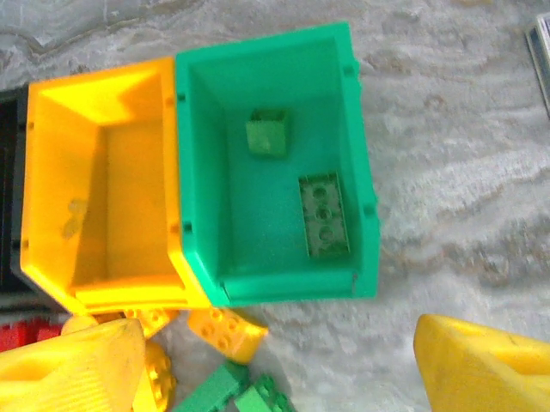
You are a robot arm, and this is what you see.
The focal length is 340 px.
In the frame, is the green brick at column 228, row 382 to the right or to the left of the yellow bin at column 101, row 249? right
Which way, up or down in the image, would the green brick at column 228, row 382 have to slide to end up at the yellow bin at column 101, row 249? up
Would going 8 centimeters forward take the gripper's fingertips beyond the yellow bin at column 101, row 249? no
